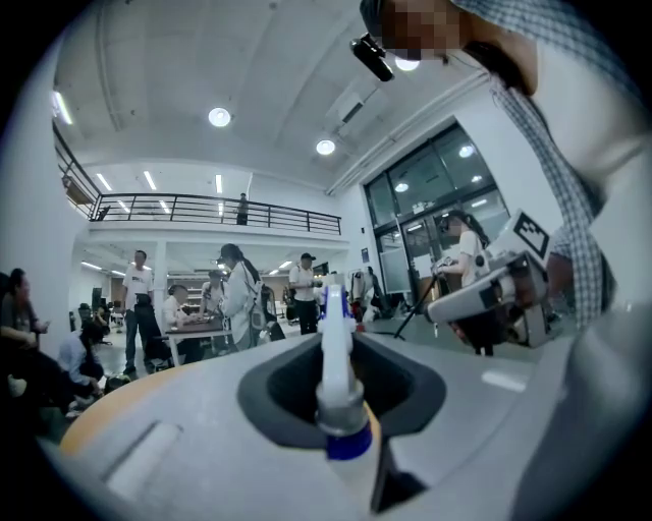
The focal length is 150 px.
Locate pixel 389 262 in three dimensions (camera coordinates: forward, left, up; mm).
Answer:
(3453, -1450, -56)

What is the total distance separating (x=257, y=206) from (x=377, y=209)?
2.901m

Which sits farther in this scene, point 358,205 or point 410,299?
point 358,205

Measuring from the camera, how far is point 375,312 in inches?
125.64

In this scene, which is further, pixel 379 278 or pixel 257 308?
pixel 379 278

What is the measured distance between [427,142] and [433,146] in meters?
0.155

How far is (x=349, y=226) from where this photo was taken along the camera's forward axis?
410.5 centimetres

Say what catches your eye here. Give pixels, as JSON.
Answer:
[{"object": "bottle", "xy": [336, 387]}]

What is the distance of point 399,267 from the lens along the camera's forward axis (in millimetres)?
3230

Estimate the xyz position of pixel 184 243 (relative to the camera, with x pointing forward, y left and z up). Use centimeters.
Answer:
(216.2, 255.5, 28.7)

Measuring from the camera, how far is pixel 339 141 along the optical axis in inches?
126.99

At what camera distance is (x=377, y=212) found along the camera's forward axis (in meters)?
3.708

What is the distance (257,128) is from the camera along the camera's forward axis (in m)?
2.693

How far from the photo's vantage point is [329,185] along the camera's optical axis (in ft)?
13.974

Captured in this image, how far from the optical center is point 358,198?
12.565 ft

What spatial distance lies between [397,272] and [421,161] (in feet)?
8.136

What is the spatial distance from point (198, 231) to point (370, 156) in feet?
12.626

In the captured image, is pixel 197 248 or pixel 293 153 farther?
pixel 293 153
